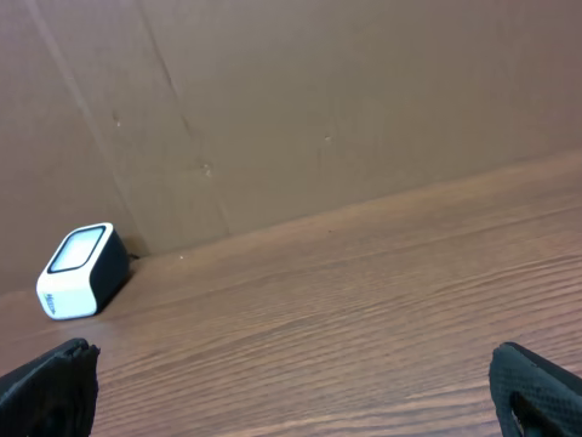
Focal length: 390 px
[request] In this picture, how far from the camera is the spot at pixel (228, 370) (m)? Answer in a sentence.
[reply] In this image, the depth of the spot at pixel (228, 370) is roughly 0.372 meters.
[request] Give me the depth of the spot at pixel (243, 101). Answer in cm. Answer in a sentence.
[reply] In this image, the depth of the spot at pixel (243, 101) is roughly 56.9 centimeters.
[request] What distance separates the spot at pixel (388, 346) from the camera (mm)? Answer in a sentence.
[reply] The z-distance from the camera to the spot at pixel (388, 346) is 338 millimeters.
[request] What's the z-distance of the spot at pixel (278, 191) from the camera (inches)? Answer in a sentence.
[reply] The spot at pixel (278, 191) sits 24.6 inches from the camera.
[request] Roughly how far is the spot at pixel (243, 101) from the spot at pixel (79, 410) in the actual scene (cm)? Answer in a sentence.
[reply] distance from the spot at pixel (243, 101) to the spot at pixel (79, 410) is roughly 52.5 centimeters
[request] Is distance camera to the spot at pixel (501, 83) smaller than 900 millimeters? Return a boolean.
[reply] true
